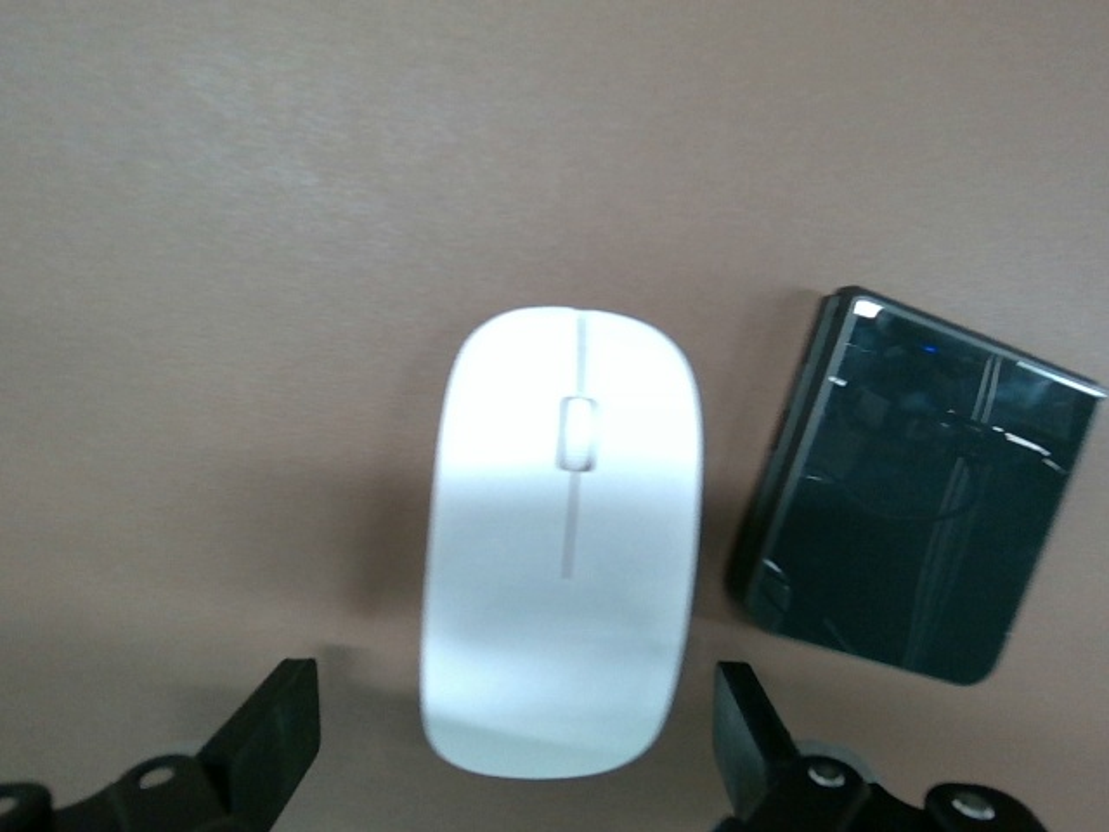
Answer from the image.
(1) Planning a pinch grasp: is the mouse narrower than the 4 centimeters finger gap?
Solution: Nope
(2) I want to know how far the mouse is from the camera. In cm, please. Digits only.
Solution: 14.0
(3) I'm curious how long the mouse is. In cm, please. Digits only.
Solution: 10.3
